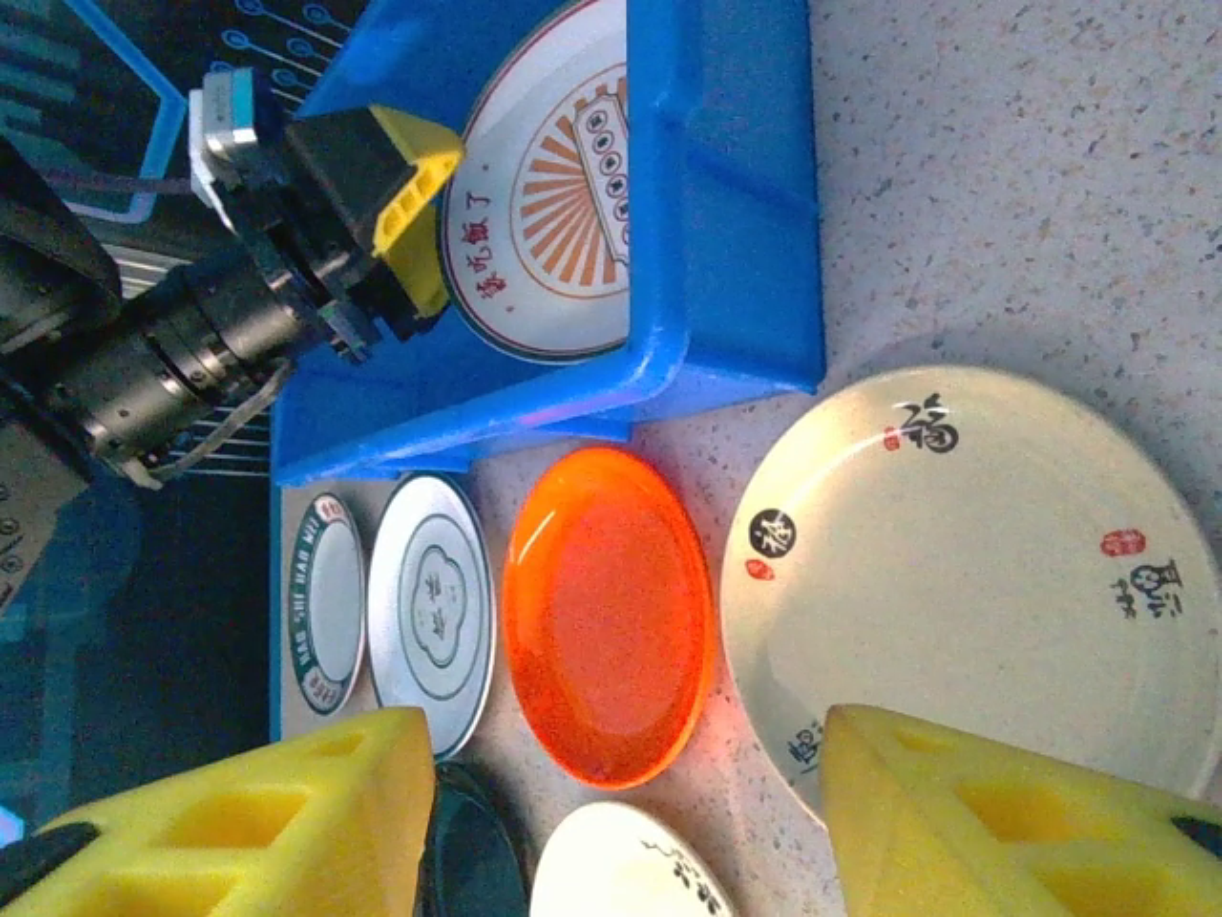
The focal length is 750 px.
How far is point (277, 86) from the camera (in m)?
0.574
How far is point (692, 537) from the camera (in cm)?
29.4
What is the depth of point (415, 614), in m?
0.505
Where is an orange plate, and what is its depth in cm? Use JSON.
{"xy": [608, 612], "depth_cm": 35.2}
